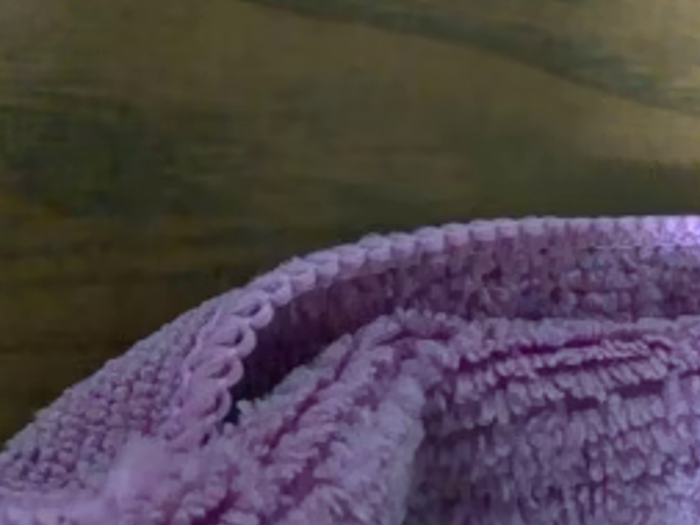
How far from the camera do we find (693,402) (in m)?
0.089

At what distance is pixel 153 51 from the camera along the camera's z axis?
8.5 cm

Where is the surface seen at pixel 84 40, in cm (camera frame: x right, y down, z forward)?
(-2.3, -2.0, 8.3)

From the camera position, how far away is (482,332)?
88mm

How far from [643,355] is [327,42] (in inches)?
1.75

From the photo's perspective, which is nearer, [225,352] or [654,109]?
[225,352]

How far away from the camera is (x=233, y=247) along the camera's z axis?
0.088 m

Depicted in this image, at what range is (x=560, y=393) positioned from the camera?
86mm

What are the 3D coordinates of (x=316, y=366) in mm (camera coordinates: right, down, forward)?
(-3, 10, 83)

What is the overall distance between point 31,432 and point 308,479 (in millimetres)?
26

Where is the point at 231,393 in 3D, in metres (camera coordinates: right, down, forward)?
(-0.010, 0.011, 0.078)

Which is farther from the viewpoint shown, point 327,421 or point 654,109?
point 654,109

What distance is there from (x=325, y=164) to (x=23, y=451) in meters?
0.038

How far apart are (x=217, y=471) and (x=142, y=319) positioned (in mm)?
20

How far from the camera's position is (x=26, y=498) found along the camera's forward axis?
2.91 inches

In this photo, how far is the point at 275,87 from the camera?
0.088 metres

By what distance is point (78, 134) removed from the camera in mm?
84

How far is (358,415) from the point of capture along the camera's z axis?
78 mm

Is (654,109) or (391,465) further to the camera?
(654,109)

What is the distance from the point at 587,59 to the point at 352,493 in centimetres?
5.5
